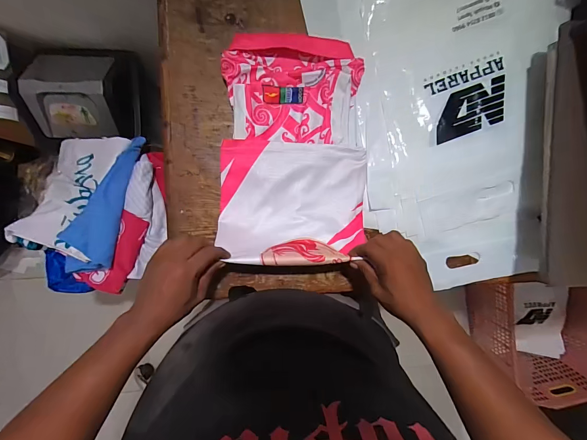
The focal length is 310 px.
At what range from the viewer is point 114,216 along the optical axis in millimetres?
666

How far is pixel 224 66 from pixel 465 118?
1.414ft

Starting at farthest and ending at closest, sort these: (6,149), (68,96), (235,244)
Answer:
1. (6,149)
2. (68,96)
3. (235,244)

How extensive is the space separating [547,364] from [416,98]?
142.2 centimetres

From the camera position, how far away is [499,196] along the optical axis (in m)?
0.577

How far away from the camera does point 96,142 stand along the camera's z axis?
0.683 m

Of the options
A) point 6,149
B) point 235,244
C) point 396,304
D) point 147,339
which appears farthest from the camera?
point 6,149

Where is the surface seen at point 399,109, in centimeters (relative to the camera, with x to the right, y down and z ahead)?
(19.5, -20.3, 56.8)

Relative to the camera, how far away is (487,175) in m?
0.574

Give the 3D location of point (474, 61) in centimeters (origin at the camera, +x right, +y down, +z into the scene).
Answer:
(31.9, -27.9, 54.5)

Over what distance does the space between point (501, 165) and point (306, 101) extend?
14.81 inches

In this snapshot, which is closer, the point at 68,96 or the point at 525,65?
the point at 525,65

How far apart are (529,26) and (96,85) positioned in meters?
0.911

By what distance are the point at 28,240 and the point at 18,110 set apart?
34.6 centimetres

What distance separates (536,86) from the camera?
1.796ft

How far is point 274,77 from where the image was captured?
542 mm

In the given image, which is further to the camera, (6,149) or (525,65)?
(6,149)

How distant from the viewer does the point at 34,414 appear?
303mm

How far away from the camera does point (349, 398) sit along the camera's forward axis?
227mm

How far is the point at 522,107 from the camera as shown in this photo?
55.0 cm

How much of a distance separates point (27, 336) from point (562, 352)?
2279 millimetres

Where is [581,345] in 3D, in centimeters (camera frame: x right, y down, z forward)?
(115.0, 50.0, 123.7)

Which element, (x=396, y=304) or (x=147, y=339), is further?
(x=396, y=304)
